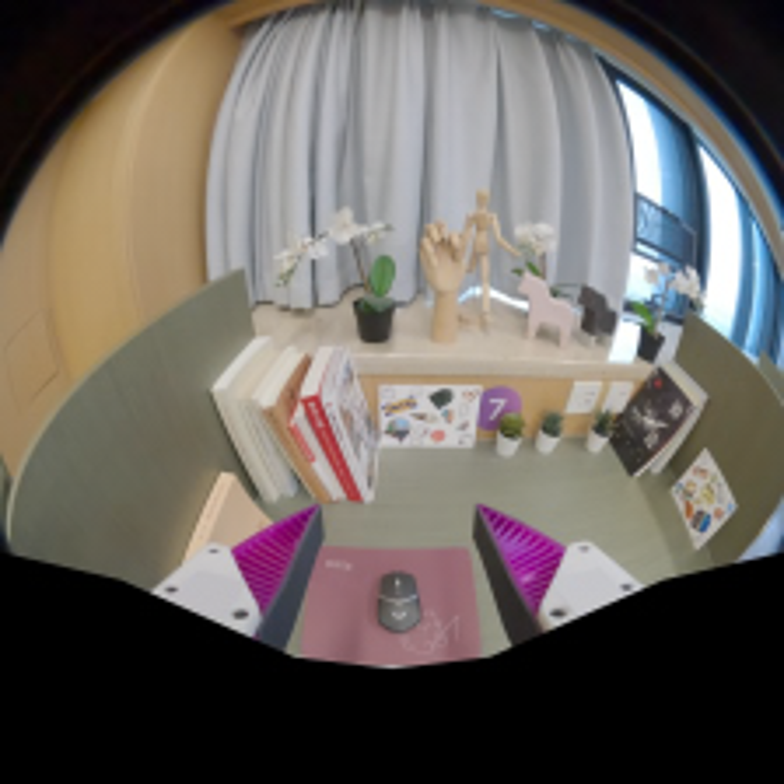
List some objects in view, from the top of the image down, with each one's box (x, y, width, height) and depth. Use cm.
- wooden mannequin figure: [462, 189, 60, 137], 59.5 cm
- white orchid plant: [273, 206, 123, 106], 45.9 cm
- wooden hand model: [420, 220, 46, 123], 52.6 cm
- pink horse figurine: [518, 273, 60, 73], 60.4 cm
- book: [210, 336, 70, 168], 47.6 cm
- book: [252, 346, 80, 158], 44.4 cm
- book: [301, 346, 63, 154], 45.1 cm
- sticker sheet: [378, 385, 105, 63], 64.6 cm
- book: [290, 399, 56, 101], 45.6 cm
- small potted plant: [588, 410, 28, 42], 61.1 cm
- small potted plant: [536, 413, 28, 42], 62.0 cm
- small potted plant: [497, 413, 28, 45], 62.4 cm
- book: [182, 472, 91, 92], 37.9 cm
- maroon mouse pad: [301, 546, 179, 119], 35.1 cm
- gray computer mouse: [378, 570, 42, 64], 36.6 cm

